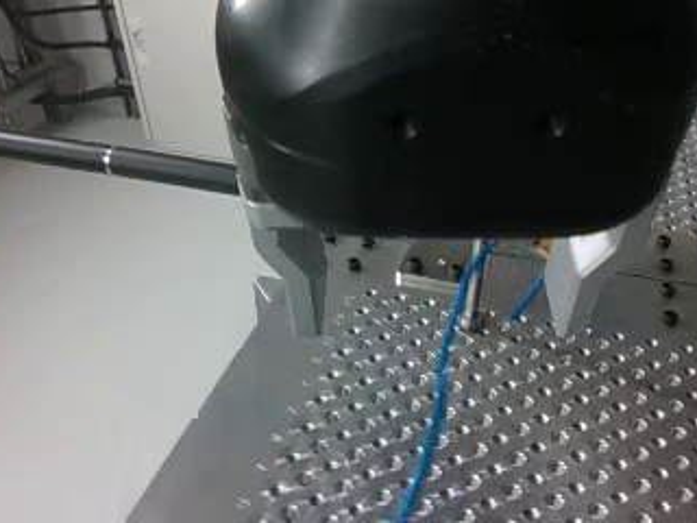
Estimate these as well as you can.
At what distance from the camera does the spot at pixel x=160, y=77 appear?
A. 350.5 cm
B. 192.4 cm

B

the depth at the spot at pixel x=478, y=404?
A. 36.6 cm
B. 80.0 cm
C. 54.1 cm

A

Let me know the depth of the spot at pixel x=112, y=487.
A. 76.2 cm
B. 117.9 cm

B

Quick check: how far is the spot at pixel x=478, y=404 from the spot at pixel x=62, y=77?
A. 223.2 cm
B. 122.1 cm
C. 66.8 cm
D. 36.6 cm

A

Pick the farther one: the spot at pixel x=628, y=463 or the spot at pixel x=38, y=441.
A. the spot at pixel x=38, y=441
B. the spot at pixel x=628, y=463

A

Tell me the distance from the camera to the spot at pixel x=308, y=441.
A. 34.7 cm
B. 50.9 cm

A

I want to know how far the spot at pixel x=628, y=463 is from the spot at pixel x=308, y=441.
A. 33.0 cm
B. 4.1 cm
C. 8.2 cm
D. 16.5 cm

D

